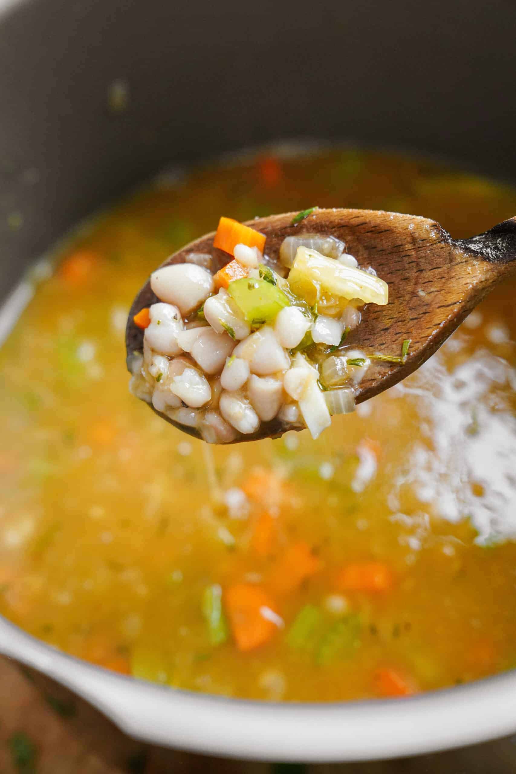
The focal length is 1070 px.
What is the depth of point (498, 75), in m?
0.316
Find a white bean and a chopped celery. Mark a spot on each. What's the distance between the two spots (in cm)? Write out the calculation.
White bean: pixel (183, 285), depth ≈ 22.6 cm
Chopped celery: pixel (332, 279), depth ≈ 22.1 cm
Difference across the image ≈ 3.1 cm
Depth difference = 22.6 - 22.1 = 0.5 cm
Distance = sqrt(difference across the image^2 + depth difference^2) = sqrt(3.1^2 + 0.5^2) = 3.1 cm
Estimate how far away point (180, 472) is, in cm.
29.6
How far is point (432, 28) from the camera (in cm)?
31.3
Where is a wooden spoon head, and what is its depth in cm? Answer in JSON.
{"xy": [397, 261], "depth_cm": 23.1}
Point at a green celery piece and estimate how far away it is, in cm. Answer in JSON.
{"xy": [214, 614], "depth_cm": 27.2}
